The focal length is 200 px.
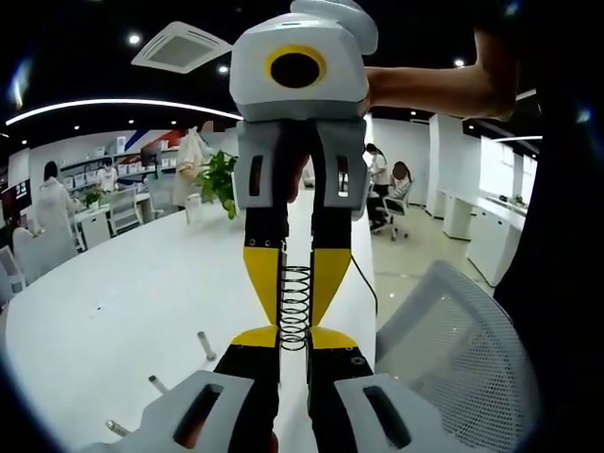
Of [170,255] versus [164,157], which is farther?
[164,157]

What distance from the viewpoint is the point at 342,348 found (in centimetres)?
7.8

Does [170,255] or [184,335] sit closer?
[184,335]

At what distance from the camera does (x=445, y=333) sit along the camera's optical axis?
0.612ft

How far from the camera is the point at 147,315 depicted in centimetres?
31.0

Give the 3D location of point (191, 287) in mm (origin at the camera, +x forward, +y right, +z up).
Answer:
(425, -258, -125)

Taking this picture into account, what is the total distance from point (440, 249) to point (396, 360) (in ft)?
9.79

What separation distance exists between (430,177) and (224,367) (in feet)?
17.91

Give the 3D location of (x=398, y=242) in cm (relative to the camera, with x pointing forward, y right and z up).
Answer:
(275.2, 154.0, -9.4)

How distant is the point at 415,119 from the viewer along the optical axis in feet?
13.66

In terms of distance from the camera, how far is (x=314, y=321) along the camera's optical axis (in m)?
0.11

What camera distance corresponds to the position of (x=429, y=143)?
4238 mm

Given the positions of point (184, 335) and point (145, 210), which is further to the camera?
point (145, 210)

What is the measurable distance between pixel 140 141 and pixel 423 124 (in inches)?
317.86

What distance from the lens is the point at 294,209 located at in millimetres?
1151

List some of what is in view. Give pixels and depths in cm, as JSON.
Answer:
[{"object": "spring", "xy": [293, 307], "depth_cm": 11.6}]

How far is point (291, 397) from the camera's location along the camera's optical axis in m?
0.20

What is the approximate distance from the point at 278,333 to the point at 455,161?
16.994ft
